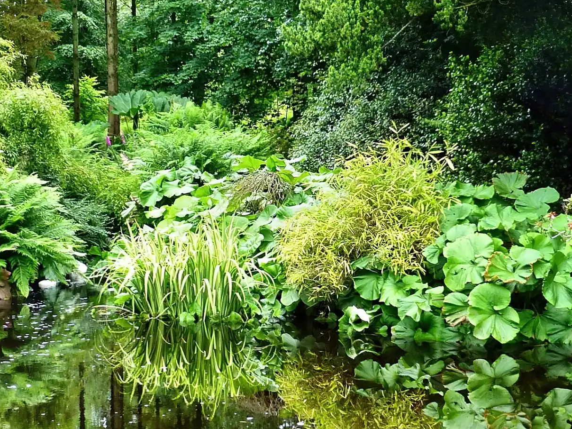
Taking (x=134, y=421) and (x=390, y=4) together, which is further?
(x=390, y=4)

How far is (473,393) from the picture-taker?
3.96 metres

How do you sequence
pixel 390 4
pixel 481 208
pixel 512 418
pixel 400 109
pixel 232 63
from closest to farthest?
1. pixel 512 418
2. pixel 481 208
3. pixel 390 4
4. pixel 400 109
5. pixel 232 63

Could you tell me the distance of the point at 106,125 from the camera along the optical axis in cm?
1639

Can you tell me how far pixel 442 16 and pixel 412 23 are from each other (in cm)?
164

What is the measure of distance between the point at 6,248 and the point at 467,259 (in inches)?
196

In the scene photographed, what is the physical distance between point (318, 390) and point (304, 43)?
15.1 ft

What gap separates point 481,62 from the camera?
7719 millimetres

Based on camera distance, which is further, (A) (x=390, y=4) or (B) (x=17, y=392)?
(A) (x=390, y=4)

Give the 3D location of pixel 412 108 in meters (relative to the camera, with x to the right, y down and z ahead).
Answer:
(1.52, -1.28, 8.93)

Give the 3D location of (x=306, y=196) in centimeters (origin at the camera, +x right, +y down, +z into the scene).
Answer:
(18, -16, 665)

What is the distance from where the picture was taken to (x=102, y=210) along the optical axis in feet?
32.4

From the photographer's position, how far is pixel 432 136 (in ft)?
26.8

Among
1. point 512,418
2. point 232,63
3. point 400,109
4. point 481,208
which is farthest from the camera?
point 232,63

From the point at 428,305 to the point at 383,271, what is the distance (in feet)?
1.61

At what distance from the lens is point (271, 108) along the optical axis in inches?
575

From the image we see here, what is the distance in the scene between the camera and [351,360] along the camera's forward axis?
16.2 feet

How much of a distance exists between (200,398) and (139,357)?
1.11 meters

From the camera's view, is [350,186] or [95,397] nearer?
[95,397]

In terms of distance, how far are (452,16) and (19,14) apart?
12676 mm

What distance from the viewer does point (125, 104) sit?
17.2m

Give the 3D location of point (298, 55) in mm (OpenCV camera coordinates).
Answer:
(140, -1757, 8178)

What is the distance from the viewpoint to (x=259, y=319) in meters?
6.34
